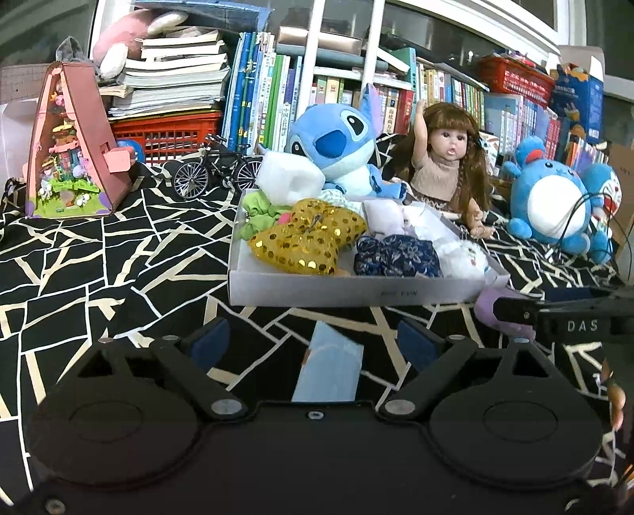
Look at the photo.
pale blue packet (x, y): <328, 367>
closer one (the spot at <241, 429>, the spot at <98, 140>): The spot at <241, 429>.
